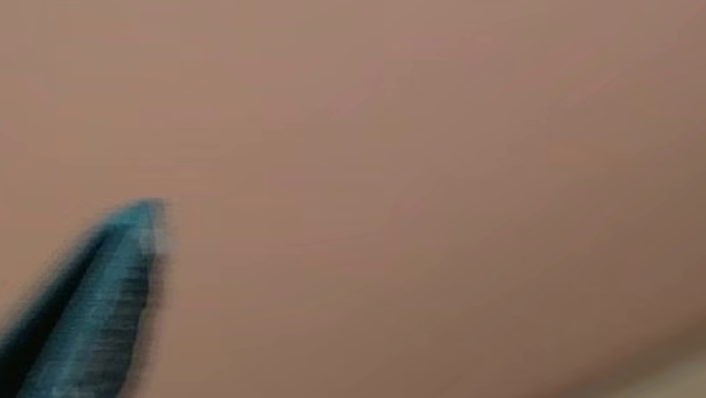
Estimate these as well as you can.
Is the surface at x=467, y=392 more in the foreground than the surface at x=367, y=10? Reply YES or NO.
NO
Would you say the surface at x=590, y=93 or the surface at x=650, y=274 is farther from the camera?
the surface at x=650, y=274
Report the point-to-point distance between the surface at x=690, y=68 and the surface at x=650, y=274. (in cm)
32.1cm
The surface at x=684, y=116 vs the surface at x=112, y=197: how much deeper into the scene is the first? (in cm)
30.8cm
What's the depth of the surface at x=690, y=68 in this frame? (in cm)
107.4cm
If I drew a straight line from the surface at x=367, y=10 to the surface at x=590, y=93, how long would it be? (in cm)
33.5cm
